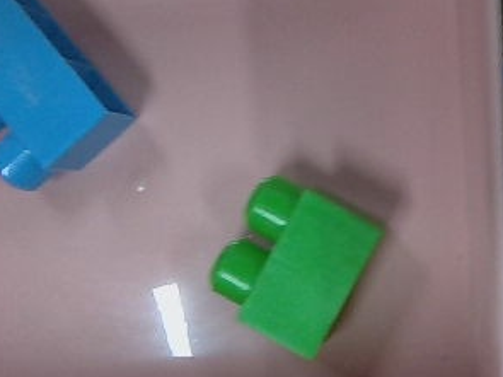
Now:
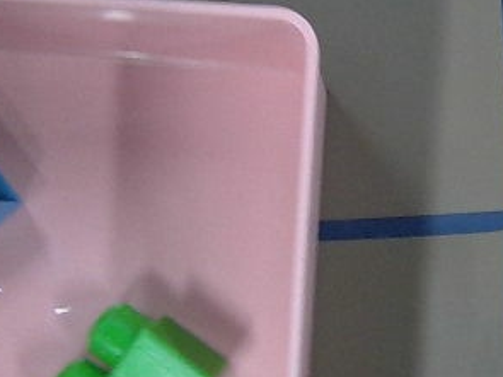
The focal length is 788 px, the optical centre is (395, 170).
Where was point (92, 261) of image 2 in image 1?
[235, 146]
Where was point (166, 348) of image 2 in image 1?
[331, 209]
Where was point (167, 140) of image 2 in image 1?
[295, 9]
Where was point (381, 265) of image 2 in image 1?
out of view
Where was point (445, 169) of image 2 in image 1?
out of view
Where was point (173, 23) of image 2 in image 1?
out of view
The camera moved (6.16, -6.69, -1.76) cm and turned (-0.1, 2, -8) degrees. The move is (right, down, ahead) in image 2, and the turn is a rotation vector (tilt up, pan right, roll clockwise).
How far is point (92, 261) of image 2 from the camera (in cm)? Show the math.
Same point in image 1: (235, 146)
Lens distortion: small
With the camera's turn undone = (235, 146) rotated by (0.1, -2, 8) degrees = (211, 120)
Parallax in y = 120 − 261 = -141 px
Pixels from centre = 120 − 170 = -50 px
Depth = (focal length × move down − pixels from centre × move ahead) ÷ parallax = (788 × (-6.69) − (-50) × (-1.76)) ÷ (-141) = (-5271.72 − 88) ÷ (-141) = -5359.72 ÷ (-141) = 38.0 cm
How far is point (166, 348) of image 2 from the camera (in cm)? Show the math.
Same point in image 1: (331, 209)
Lens distortion: small
With the camera's turn undone = (331, 209) rotated by (0.1, -2, 8) degrees = (299, 197)
Parallax in y = 197 − 348 = -151 px
Pixels from centre = 197 − 170 = 27 px
Depth = (focal length × move down − pixels from centre × move ahead) ÷ parallax = (788 × (-6.69) − 27 × (-1.76)) ÷ (-151) = (-5271.72 − (-47.52)) ÷ (-151) = -5224.2 ÷ (-151) = 34.6 cm
